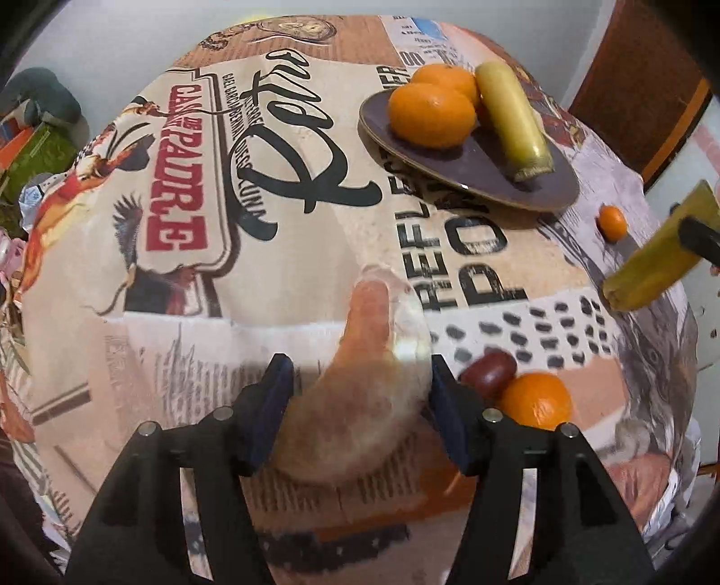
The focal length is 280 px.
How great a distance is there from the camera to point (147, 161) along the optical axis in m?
0.139

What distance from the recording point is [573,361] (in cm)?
11.9

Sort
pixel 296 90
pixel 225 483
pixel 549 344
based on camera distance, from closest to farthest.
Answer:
1. pixel 225 483
2. pixel 549 344
3. pixel 296 90

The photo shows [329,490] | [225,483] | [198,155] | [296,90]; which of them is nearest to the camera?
[225,483]

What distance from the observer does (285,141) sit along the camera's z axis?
17.3cm

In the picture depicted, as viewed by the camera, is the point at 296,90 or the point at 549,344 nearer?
the point at 549,344

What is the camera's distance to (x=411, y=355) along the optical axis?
0.360 ft

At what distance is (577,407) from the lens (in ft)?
0.349

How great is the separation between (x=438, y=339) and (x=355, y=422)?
5.6 cm

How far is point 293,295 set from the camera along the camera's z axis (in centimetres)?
13.4

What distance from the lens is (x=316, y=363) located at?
4.71 inches

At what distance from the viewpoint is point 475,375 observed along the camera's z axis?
11.0 centimetres

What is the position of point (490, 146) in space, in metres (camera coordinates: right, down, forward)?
(0.113, -0.126, 0.199)

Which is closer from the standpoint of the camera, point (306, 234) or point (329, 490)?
point (329, 490)

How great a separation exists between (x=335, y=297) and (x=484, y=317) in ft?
0.252

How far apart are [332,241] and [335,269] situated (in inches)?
0.65

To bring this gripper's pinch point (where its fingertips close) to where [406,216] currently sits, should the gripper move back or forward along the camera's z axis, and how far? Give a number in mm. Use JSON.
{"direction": "forward", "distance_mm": 26}

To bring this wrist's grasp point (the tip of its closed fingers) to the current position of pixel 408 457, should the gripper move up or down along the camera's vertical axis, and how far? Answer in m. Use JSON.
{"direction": "down", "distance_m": 0.036}

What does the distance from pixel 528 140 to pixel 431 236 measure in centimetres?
10.9

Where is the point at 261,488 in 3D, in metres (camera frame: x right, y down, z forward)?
(-0.038, 0.075, 0.080)

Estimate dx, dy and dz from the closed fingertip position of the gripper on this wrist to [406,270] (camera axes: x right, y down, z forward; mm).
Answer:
(24, -45, 12)

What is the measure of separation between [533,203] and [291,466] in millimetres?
202

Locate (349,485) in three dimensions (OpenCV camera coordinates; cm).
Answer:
(-0.5, 7.9, 9.2)

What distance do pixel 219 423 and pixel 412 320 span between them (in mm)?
87

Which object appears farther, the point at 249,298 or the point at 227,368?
the point at 249,298

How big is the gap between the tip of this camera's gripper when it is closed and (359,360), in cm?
2.1

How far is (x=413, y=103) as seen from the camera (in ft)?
0.487
